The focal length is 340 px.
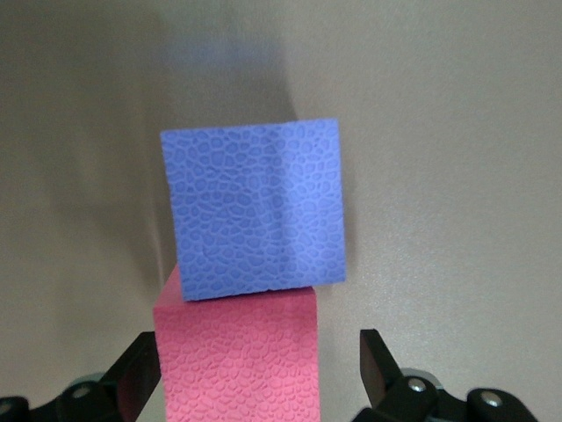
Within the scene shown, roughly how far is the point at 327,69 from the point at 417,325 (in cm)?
14.8

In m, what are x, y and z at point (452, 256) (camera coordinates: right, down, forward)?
(0.093, 0.024, 0.184)

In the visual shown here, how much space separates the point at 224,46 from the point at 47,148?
10.8 centimetres

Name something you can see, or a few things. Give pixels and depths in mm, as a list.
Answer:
- red block [237, 360]: 122 mm
- purple block [255, 211]: 114 mm

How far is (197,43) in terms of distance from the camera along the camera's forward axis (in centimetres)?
17.0

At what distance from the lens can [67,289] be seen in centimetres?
19.3

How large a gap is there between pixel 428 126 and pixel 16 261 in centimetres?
23.8

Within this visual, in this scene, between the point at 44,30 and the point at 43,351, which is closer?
the point at 44,30

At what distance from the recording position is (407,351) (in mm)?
194

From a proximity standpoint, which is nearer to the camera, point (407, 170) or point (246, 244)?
point (246, 244)

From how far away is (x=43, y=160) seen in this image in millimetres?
181

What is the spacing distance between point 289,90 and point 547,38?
0.422ft

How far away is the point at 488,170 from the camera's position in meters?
0.176

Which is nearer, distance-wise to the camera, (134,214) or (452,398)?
(452,398)

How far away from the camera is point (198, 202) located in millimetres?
112

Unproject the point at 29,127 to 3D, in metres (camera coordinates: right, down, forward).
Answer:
(-0.134, -0.045, 0.178)

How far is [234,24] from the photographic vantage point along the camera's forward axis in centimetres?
16.8

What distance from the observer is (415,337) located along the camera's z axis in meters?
0.193
